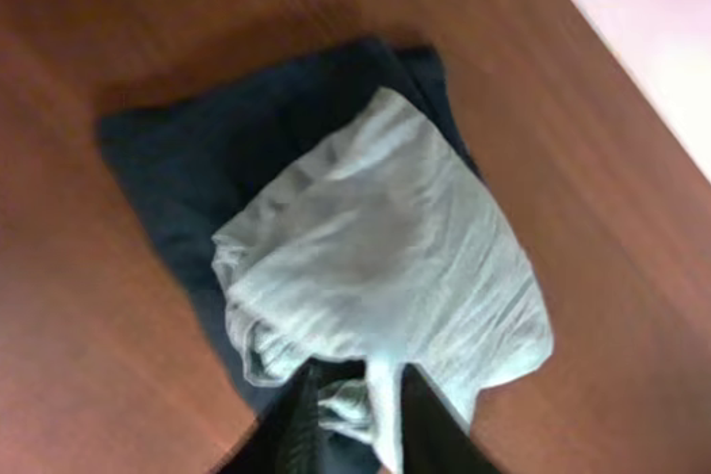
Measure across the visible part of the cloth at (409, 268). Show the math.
Physical span: about 18.3 cm
Endpoints: (267, 385), (492, 201)
Apparent span = sqrt((492 - 267)^2 + (385 - 201)^2) = 291 px
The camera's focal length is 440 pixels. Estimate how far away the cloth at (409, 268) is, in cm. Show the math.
Depth = focal length * physical span / apparent span = 440 * 18.3 / 291 = 27.7 cm
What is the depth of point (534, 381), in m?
0.390
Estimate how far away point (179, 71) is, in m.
0.323
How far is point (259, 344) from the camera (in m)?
0.260
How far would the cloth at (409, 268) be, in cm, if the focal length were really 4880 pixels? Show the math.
Depth = focal length * physical span / apparent span = 4880 * 18.3 / 291 = 306.9 cm
